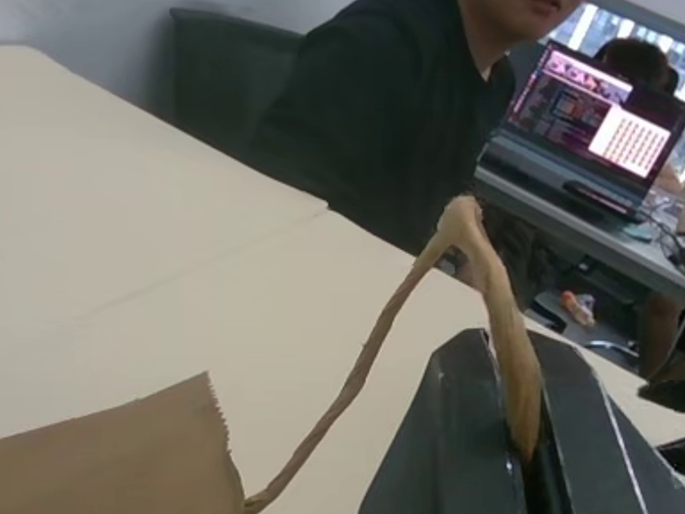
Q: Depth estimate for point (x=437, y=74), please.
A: Measured from the camera, point (x=437, y=74) is 89.4 cm away.
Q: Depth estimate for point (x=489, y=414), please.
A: Measured from the camera, point (x=489, y=414) is 6.7 cm away.
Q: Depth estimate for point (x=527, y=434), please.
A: Measured from the camera, point (x=527, y=434) is 6.6 cm away.
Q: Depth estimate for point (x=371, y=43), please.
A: Measured from the camera, point (x=371, y=43) is 87.5 cm away.
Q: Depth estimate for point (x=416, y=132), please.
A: Measured from the camera, point (x=416, y=132) is 90.9 cm away.
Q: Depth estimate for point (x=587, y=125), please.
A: Measured from the camera, point (x=587, y=125) is 124.8 cm away.
